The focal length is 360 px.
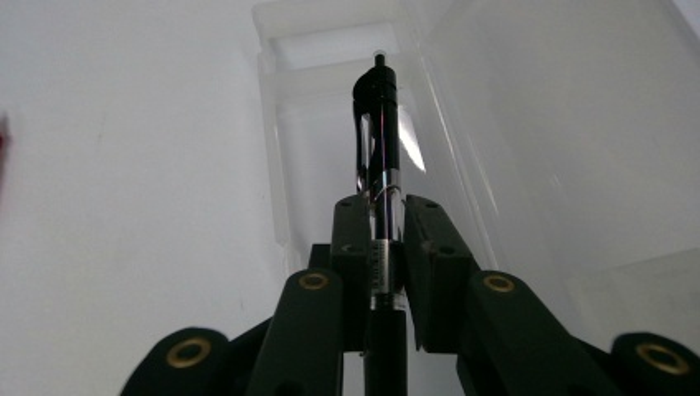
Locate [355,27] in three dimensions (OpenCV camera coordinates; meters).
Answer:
(0.003, -0.090, 0.188)

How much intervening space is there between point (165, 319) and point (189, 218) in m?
0.041

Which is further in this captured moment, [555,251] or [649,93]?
[649,93]

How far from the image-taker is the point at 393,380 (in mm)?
79

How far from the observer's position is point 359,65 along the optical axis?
178 millimetres

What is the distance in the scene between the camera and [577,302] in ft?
0.451

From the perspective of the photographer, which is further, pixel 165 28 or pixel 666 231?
pixel 165 28

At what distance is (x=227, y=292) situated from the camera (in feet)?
0.463

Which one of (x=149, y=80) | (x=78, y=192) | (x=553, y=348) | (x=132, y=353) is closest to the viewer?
(x=553, y=348)

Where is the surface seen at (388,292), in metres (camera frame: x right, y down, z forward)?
(0.009, 0.022, 0.084)

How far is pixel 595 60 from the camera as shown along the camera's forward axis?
0.178m

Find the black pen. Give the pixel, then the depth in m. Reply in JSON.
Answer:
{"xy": [378, 108], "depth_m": 0.104}

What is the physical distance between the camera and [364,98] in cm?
11.1

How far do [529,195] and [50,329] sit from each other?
0.655 ft

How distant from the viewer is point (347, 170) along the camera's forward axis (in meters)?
0.159

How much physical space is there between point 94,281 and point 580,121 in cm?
22.2

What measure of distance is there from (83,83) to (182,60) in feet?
0.163

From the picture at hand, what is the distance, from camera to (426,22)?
18.9 centimetres
